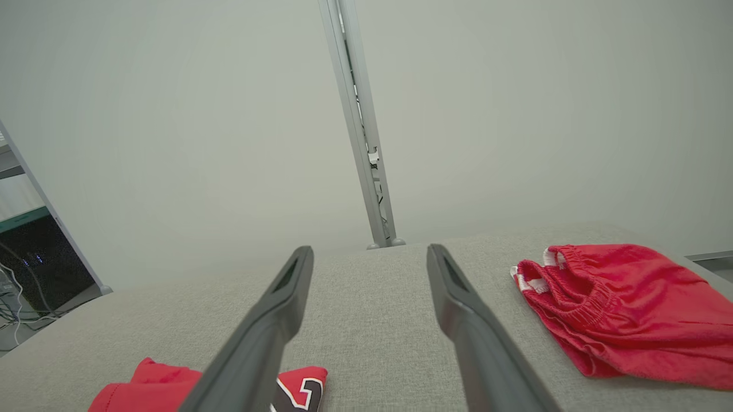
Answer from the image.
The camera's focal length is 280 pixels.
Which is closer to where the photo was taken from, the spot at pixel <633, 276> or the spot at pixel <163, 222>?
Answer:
the spot at pixel <633, 276>
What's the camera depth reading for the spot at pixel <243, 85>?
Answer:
about 64.6 centimeters
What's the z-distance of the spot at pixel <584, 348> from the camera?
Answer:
about 20.7 centimeters
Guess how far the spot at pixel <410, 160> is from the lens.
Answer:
about 68.3 centimeters
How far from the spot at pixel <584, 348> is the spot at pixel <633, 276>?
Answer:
about 10.7 centimeters
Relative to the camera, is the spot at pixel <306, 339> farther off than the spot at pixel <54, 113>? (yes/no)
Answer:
no
